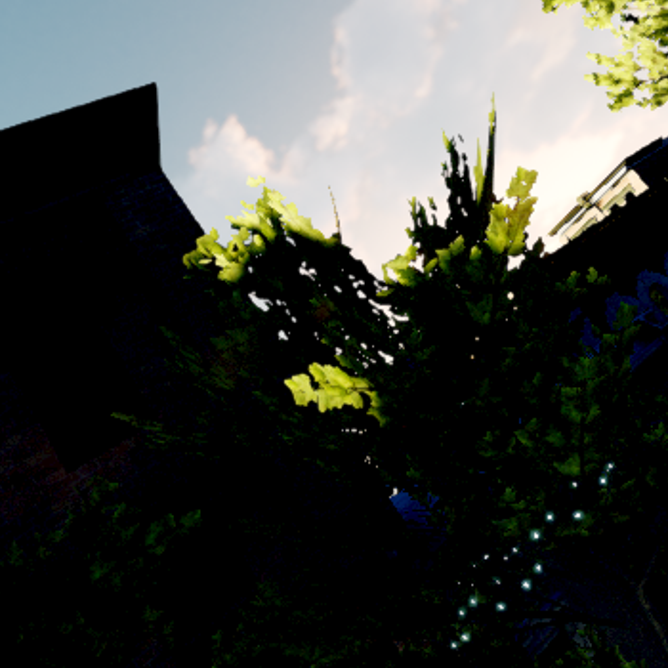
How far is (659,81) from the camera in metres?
12.7

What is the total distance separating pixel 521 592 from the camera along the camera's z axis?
472 centimetres

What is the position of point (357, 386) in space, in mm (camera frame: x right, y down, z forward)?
(112, 218, 2707)

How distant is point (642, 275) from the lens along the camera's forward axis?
11.1 metres

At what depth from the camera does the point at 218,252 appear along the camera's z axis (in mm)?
3762

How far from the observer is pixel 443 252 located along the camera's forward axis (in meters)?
2.69

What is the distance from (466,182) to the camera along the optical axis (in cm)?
521

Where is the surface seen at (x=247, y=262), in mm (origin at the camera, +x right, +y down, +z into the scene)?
(-539, -469, 3884)

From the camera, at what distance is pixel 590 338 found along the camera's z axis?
400 inches

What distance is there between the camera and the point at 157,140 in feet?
29.1

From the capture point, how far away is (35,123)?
732cm

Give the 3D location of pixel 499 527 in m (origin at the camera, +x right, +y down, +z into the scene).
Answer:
(0.92, 1.06, 3.43)

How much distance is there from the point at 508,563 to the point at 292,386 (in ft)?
11.7
